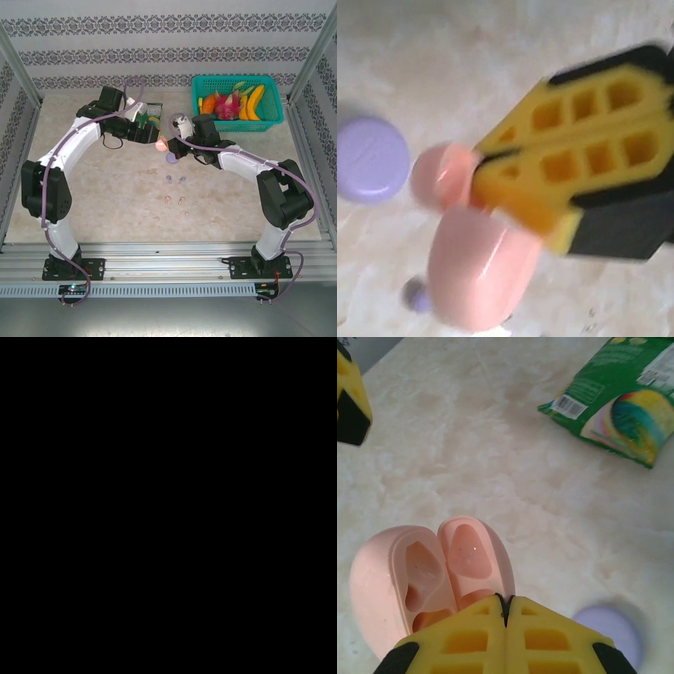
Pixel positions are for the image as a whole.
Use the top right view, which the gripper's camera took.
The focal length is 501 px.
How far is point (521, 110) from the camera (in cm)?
16.3
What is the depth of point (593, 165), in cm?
14.8
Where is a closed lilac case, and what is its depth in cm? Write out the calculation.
Position in the image: (364, 157)
Edges: (338, 128), (393, 194)
Span in the image = √((393 - 338)² + (194 - 128)²) = 86 px
True span ≈ 4.6 cm
Depth = focal length · true span / span in the image = 501 · 4.6 / 86 = 26.8 cm
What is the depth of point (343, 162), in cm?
26.1
